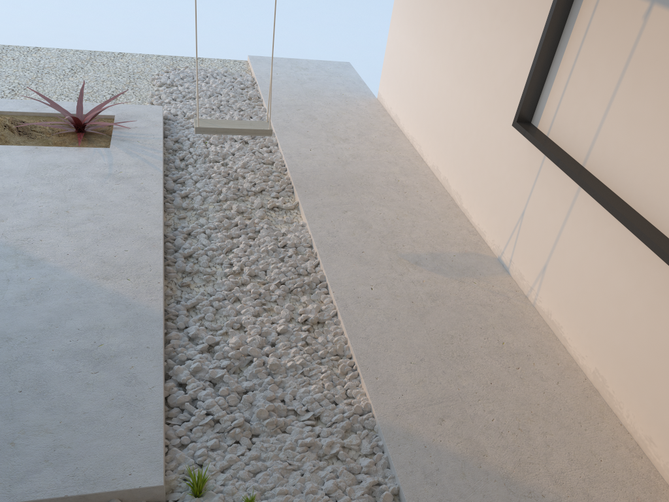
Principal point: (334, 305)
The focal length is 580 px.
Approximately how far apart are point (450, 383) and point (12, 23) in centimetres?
836

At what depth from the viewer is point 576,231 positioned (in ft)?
9.00

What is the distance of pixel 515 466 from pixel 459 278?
4.06 ft

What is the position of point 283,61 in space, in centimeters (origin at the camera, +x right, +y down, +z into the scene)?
(-51, -247, 586)

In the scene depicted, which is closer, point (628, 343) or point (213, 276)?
point (628, 343)

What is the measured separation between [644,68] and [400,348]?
1.52 m

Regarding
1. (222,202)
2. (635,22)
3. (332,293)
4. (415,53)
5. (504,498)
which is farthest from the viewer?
(415,53)

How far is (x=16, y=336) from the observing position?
93.0 inches

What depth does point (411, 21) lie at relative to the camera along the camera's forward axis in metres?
4.53

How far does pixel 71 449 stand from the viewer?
1.98m

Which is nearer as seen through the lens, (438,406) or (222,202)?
(438,406)

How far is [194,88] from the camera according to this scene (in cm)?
500

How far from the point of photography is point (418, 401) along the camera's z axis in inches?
96.6

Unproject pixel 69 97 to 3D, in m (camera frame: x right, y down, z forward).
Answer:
(-2.11, -1.65, 4.59)

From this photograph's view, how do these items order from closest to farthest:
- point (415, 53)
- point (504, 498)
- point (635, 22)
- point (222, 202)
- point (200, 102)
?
point (504, 498)
point (635, 22)
point (222, 202)
point (415, 53)
point (200, 102)

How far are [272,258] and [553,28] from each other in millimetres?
1787

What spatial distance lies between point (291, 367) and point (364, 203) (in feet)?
5.19

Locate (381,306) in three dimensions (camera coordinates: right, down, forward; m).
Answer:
(0.24, 0.01, 2.92)

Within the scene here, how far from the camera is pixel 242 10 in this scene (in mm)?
10070

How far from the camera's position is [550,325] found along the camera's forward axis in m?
2.97

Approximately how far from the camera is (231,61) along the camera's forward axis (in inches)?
229

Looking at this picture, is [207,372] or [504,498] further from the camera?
[207,372]

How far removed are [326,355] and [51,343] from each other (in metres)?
1.16
